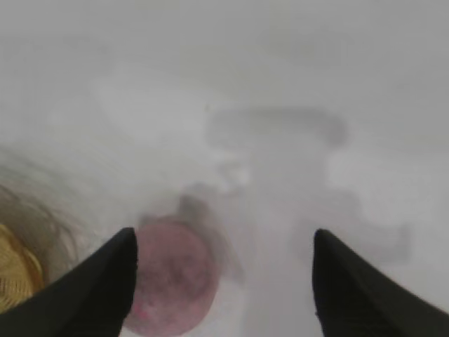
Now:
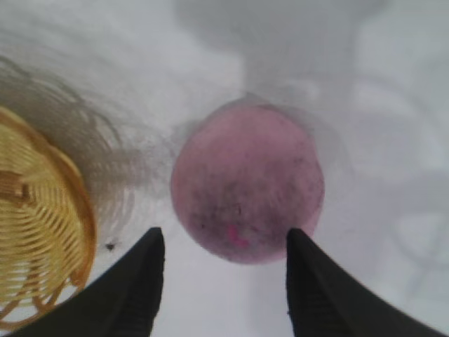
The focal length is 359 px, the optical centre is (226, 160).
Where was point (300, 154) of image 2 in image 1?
[189, 255]
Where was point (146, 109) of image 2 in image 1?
[97, 223]
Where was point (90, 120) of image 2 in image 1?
[56, 230]
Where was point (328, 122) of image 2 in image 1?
[220, 234]
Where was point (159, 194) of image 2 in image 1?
hidden
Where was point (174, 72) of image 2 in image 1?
[118, 198]
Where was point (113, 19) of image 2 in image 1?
[81, 164]
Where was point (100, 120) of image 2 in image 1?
[63, 231]
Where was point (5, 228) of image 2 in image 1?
out of view
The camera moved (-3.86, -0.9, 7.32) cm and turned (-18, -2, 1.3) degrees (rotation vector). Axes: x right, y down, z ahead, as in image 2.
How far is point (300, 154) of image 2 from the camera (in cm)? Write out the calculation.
Same point in image 1: (189, 255)
Lens distortion: small
Without the rotation = (189, 255) rotated by (18, 2, -1.3) degrees = (204, 141)
Disparity in x = 204 - 300 = -96 px
Pixels from centre = 204 - 226 = -22 px
Depth = (focal length * move right - pixels from centre * move ahead) / disparity = (359 * (-3.86) - (-22) * 7.32) / (-96) = (-1385.74 - (-161.04)) / (-96) = -1224.7 / (-96) = 12.8 cm
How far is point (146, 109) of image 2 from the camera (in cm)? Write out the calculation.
Same point in image 1: (97, 223)
Lens distortion: small
Without the rotation = (97, 223) rotated by (18, 2, -1.3) degrees = (112, 112)
Disparity in x = 112 - 146 = -34 px
Pixels from centre = 112 - 226 = -114 px
Depth = (focal length * move right - pixels from centre * move ahead) / disparity = (359 * (-3.86) - (-114) * 7.32) / (-34) = (-1385.74 - (-834.48)) / (-34) = -551.26 / (-34) = 16.2 cm
